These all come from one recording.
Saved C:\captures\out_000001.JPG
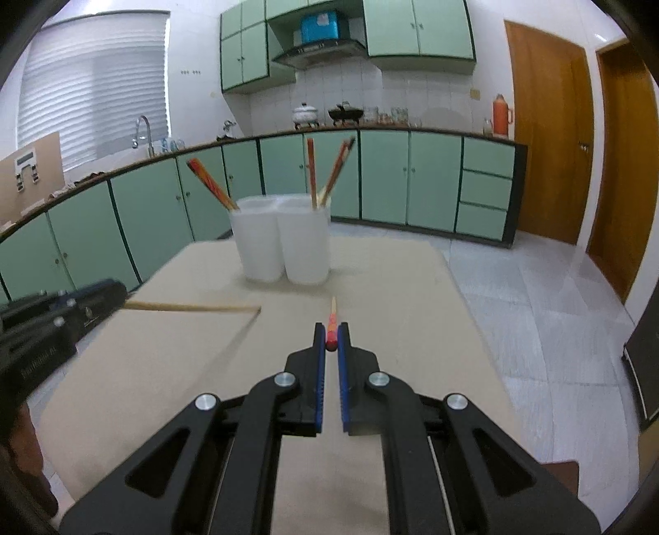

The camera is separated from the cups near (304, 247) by 358 millimeters.
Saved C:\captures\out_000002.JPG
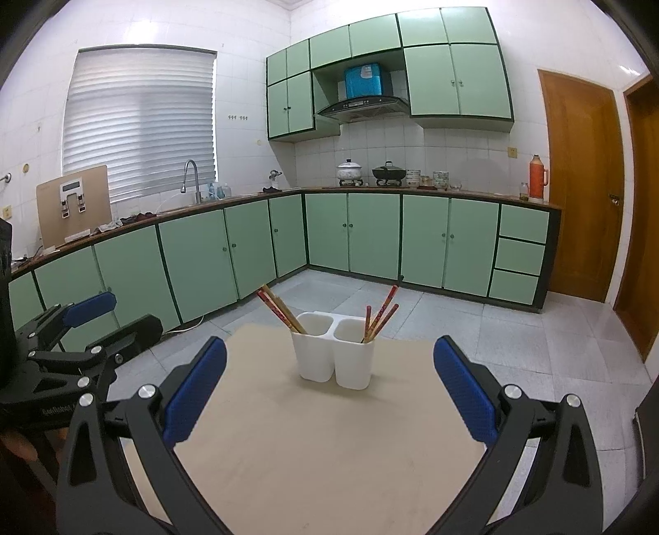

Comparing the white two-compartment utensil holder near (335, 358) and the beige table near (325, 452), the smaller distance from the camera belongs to the beige table.
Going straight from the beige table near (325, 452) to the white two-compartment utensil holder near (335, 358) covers 171 millimeters.
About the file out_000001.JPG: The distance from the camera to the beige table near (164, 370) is 236 millimeters.
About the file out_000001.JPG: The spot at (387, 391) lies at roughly 67 millimeters from the camera.
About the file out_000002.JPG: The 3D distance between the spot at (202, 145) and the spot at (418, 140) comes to 1939 millimeters.
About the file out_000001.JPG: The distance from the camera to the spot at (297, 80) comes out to 2021 millimeters.
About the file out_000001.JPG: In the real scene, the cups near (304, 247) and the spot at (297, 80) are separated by 2527 millimeters, point to point.
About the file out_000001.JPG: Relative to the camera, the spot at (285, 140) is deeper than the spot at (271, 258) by 1485 millimeters.
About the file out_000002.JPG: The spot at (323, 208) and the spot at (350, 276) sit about 659 millimeters from each other.
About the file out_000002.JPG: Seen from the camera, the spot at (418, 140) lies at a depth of 1987 millimeters.
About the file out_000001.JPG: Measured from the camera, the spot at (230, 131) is 2179 millimeters away.
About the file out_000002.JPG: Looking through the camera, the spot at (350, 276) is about 2283 millimeters away.
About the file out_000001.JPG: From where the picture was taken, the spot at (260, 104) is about 2307 millimeters away.
